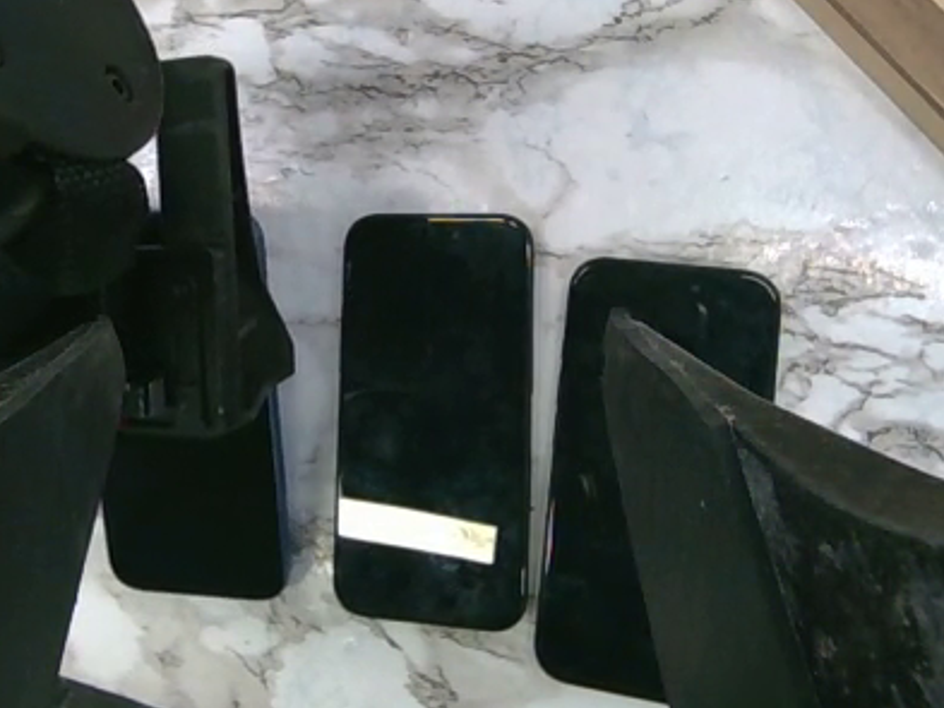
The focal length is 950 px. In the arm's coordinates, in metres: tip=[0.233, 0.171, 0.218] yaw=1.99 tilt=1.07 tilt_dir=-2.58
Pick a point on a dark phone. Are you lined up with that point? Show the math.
Dark phone: at (190, 505)
Spot straight below the gripper: (520, 375)
Gap right in the image: about -0.124 m
Gap up in the image: about -0.047 m
Image right, in the arm's axes = (cos(yaw), sin(yaw)) = (cos(1.99), sin(1.99)) = (-0.407, 0.913)
Image up, in the arm's axes = (-sin(yaw), cos(yaw)) = (-0.913, -0.407)
Move = gap right * image right + gap up * image up = -0.124 * (-0.407, 0.913) + (-0.047) * (-0.913, -0.407) = (0.093, -0.094) m
Goal = tip + move = (0.233, 0.171) + (0.093, -0.094) = (0.326, 0.077) m
Length of the move = sqrt(0.093^2 + (-0.094)^2) = 0.132 m
Lined up (within 0.02 m)? 0.132 >= 0.02, so no
